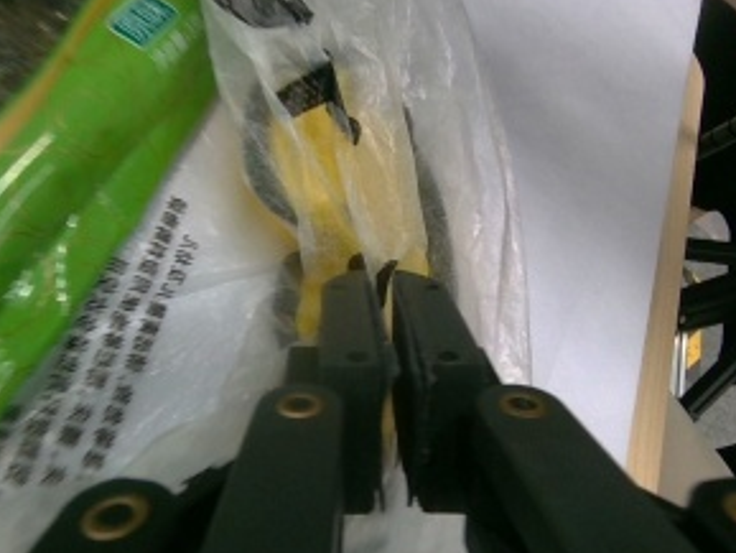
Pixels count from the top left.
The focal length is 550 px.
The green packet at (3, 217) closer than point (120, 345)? yes
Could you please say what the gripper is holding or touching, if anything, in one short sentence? The gripper's jaws appear to be at the clear bag with a yellow and black item inside.
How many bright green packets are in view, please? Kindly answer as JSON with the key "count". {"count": 1}
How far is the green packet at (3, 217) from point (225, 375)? about 0.047 m
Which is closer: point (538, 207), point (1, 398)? point (1, 398)
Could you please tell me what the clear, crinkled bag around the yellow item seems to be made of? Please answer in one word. Plastic
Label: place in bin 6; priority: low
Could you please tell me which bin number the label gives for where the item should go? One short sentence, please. The label says the item should go in bin 6.
